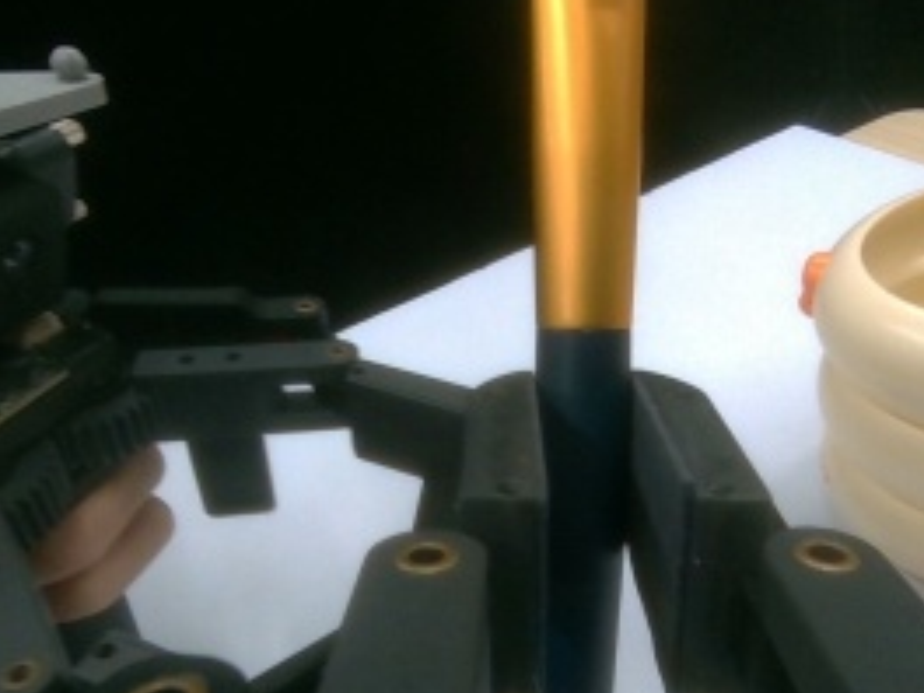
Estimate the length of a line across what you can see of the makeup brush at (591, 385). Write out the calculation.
True size ≈ 1.1 cm
Endpoints: (537, 385), (631, 385)
Size in pixels = 631 - 537 = 94 px
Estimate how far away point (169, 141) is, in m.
0.555
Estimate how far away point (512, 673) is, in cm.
6.9
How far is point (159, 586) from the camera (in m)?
0.341
